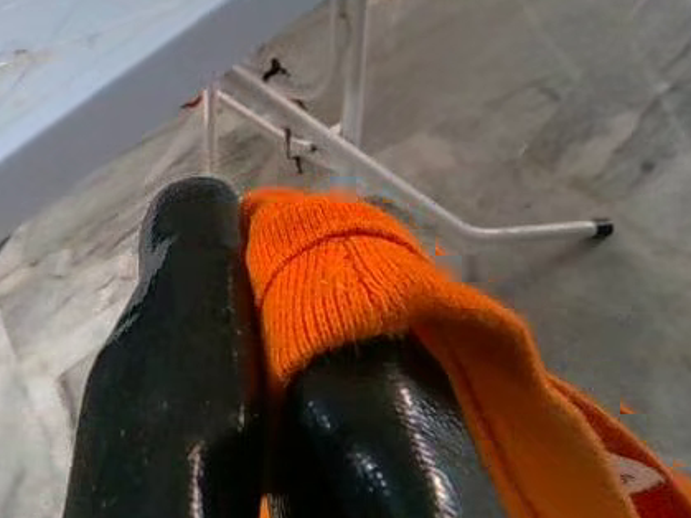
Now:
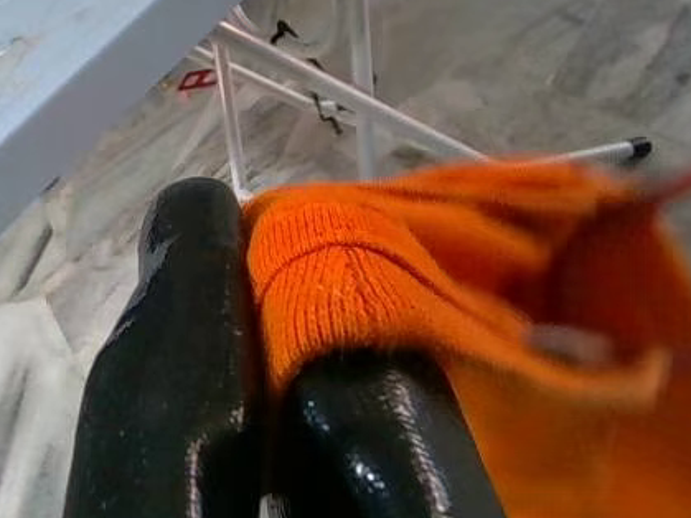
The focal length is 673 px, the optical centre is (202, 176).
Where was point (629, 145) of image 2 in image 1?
[592, 225]
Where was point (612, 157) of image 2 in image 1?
[575, 234]
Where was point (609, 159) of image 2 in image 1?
[571, 236]
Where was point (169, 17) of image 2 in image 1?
[184, 57]
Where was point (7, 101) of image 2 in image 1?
[6, 119]
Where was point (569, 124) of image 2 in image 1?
[538, 196]
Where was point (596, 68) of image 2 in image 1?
[568, 145]
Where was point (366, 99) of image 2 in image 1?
[352, 151]
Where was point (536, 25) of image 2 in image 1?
[516, 94]
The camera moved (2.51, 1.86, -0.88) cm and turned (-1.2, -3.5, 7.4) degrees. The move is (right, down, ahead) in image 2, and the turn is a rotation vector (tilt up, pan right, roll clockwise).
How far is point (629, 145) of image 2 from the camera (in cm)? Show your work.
Same point in image 1: (592, 225)
Lens distortion: small
With the camera's turn undone = (592, 225) rotated by (1.2, 3.5, -7.4) degrees = (651, 157)
Parallax in x = 651 - 629 = 22 px
Pixels from centre = 651 - 202 = 449 px
Depth = (focal length · move right - pixels from centre · move ahead) / parallax = (673 · 2.51 - 449 · (-0.88)) / 22 = (1689.23 - (-395.12)) / 22 = 2084.35 / 22 = 94.7 cm
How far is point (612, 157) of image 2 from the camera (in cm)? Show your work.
Same point in image 1: (575, 234)
Lens distortion: small
With the camera's turn undone = (575, 234) rotated by (1.2, 3.5, -7.4) degrees = (634, 169)
Parallax in x = 634 - 612 = 22 px
Pixels from centre = 634 - 202 = 432 px
Depth = (focal length · move right - pixels from centre · move ahead) / parallax = (673 · 2.51 - 432 · (-0.88)) / 22 = (1689.23 - (-380.16)) / 22 = 2069.39 / 22 = 94.1 cm
